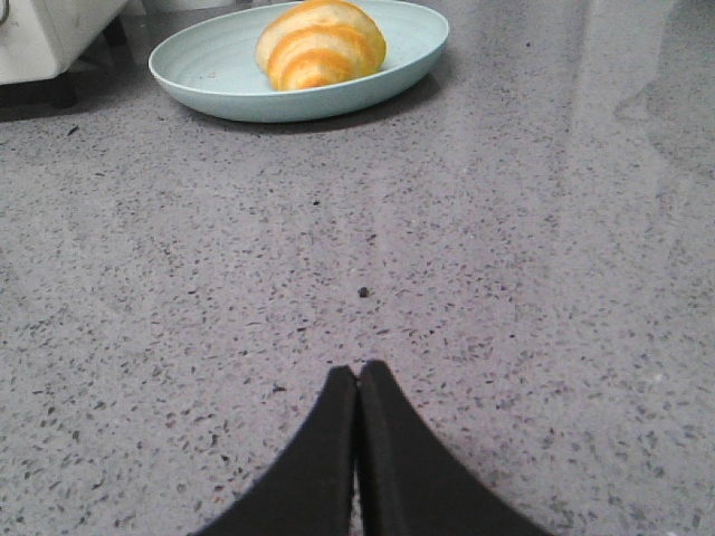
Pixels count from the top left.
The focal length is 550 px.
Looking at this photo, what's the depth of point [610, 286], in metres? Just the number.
0.197

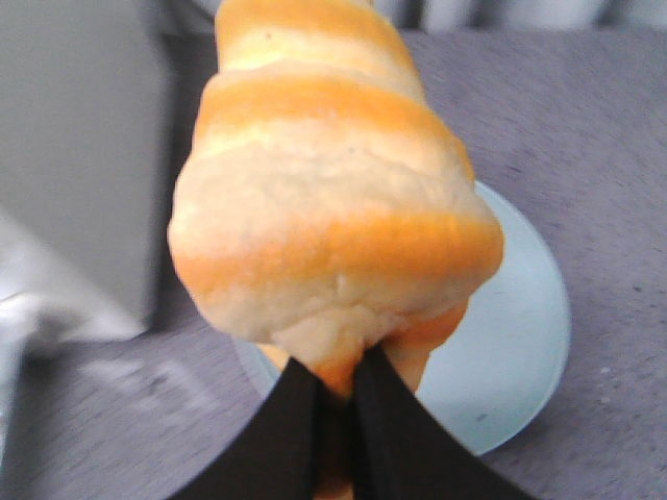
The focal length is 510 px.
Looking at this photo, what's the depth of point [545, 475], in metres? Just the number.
0.293

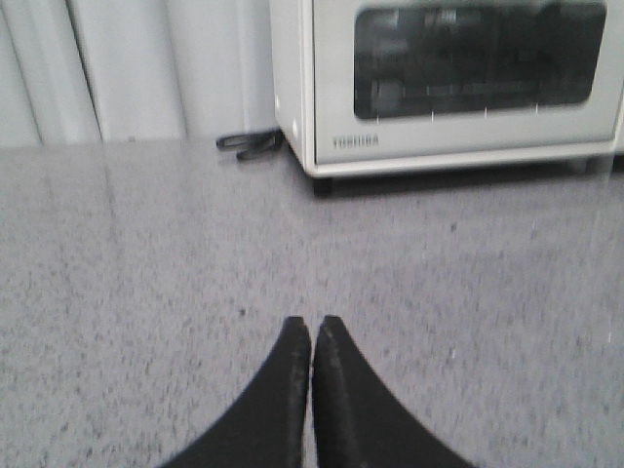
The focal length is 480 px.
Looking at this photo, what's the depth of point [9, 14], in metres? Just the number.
0.562

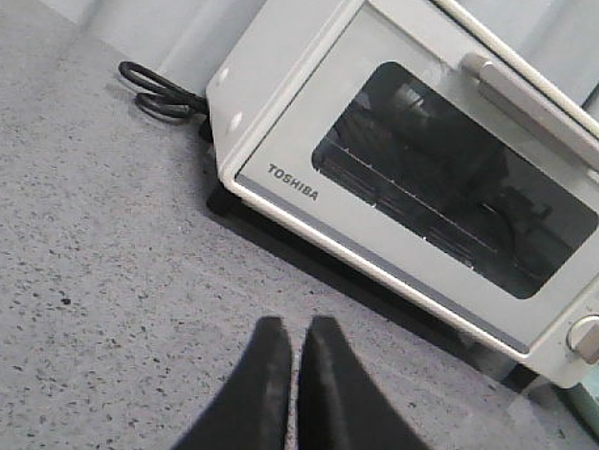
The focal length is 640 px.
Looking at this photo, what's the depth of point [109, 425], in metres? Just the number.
0.234

